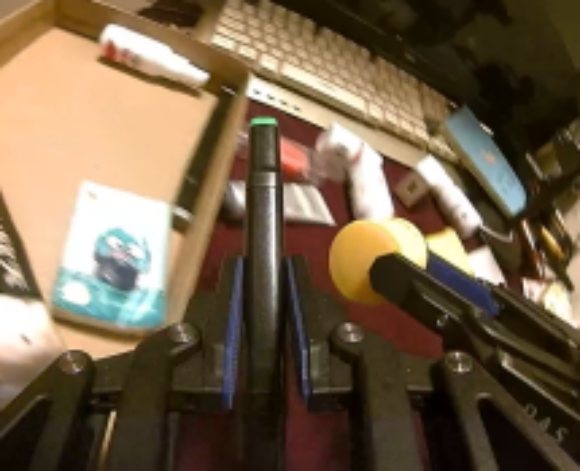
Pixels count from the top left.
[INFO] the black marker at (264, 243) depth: 121 millimetres
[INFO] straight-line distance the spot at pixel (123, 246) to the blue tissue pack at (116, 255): 7 millimetres
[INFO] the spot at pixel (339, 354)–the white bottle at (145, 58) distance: 267 millimetres
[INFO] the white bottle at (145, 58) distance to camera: 244 millimetres
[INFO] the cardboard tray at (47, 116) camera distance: 195 millimetres
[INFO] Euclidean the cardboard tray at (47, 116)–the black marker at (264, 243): 193 millimetres
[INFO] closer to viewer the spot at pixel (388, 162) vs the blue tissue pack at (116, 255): the blue tissue pack at (116, 255)
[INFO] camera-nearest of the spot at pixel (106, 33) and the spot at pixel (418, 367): the spot at pixel (418, 367)
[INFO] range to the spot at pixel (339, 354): 80 millimetres
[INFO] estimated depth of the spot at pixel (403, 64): 432 millimetres
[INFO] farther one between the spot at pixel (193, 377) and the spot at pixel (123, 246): the spot at pixel (123, 246)
